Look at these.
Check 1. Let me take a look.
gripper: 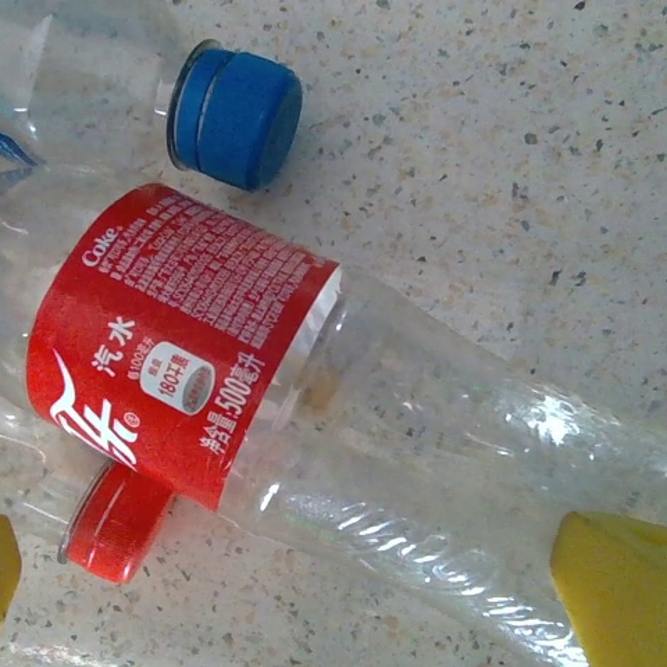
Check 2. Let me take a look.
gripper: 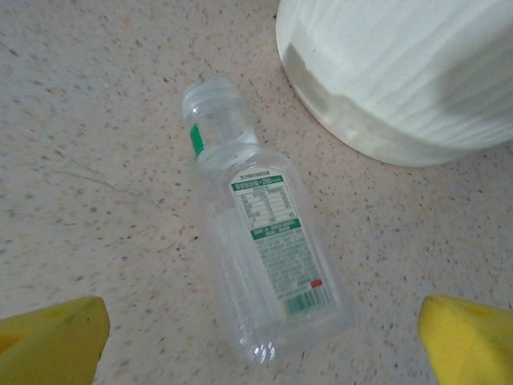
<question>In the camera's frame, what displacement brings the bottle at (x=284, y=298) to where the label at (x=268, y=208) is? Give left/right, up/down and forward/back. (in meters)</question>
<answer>0.007 to the left, 0.040 up, 0.015 forward</answer>
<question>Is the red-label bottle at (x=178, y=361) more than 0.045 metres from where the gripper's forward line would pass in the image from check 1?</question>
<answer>no</answer>
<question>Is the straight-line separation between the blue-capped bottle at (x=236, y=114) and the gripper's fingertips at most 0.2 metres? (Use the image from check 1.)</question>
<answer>yes</answer>
